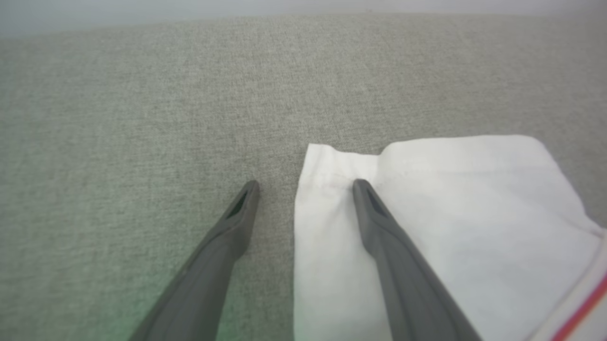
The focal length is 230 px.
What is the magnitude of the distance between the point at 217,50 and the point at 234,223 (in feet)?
0.39

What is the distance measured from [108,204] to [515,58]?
0.28 m

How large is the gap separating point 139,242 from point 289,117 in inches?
3.79

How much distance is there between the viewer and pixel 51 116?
11.9 cm

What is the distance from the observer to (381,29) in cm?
16.3

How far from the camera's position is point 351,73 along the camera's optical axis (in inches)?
5.74

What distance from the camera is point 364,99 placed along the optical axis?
0.456 feet

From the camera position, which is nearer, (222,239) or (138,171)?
(222,239)

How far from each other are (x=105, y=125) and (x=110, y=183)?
0.04m

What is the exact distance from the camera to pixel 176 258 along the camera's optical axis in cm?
10.0

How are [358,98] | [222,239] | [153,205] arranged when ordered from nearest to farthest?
1. [222,239]
2. [153,205]
3. [358,98]

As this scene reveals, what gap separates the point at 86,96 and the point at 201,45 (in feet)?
0.24

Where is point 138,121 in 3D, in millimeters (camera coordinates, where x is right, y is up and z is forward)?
(-90, 32, 122)

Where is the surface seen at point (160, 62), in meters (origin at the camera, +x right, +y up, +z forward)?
(-0.088, 0.073, 0.137)

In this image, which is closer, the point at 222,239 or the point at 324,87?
the point at 222,239

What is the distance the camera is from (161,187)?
0.11 metres

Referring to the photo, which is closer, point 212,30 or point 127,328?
point 127,328

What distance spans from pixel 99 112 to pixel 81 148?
23mm

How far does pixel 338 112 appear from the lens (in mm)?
134

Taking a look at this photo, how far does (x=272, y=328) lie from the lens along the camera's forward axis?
94mm

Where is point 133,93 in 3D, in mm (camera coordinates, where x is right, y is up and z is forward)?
(-97, 50, 128)

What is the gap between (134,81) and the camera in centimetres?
13.0

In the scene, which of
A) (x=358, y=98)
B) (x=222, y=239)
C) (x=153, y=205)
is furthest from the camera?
(x=358, y=98)
